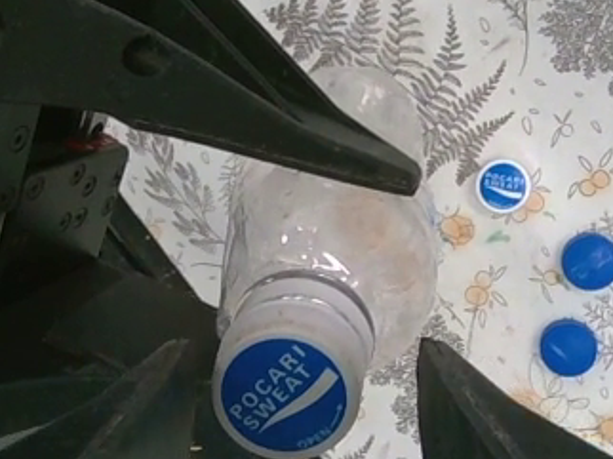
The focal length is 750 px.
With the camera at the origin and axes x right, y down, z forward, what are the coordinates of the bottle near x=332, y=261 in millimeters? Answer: [4, 0, 168]
